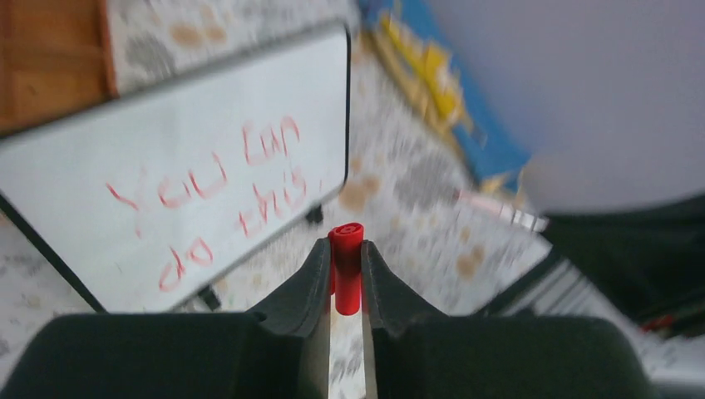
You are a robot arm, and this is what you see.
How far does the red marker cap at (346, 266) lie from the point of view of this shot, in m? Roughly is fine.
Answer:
0.14
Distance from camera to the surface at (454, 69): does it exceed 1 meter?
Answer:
No.
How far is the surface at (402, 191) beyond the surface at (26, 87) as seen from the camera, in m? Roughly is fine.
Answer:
0.20
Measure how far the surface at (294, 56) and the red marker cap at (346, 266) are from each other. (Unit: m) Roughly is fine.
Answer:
0.23
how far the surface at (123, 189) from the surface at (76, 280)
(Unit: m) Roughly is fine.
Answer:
0.08
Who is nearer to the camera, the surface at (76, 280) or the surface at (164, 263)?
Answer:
surface at (76, 280)
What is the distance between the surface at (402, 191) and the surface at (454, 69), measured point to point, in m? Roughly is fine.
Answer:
0.33
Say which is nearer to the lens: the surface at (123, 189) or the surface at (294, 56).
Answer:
surface at (123, 189)
